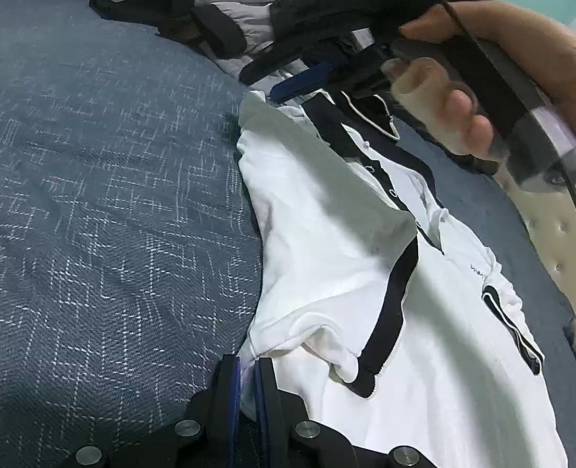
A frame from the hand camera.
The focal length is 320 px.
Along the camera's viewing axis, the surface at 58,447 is 6 cm out.
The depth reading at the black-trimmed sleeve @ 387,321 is 16 cm.
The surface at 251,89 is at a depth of 33 cm.
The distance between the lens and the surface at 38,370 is 7 cm.
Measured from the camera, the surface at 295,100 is 38 cm away.
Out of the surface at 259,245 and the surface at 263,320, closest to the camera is the surface at 263,320.
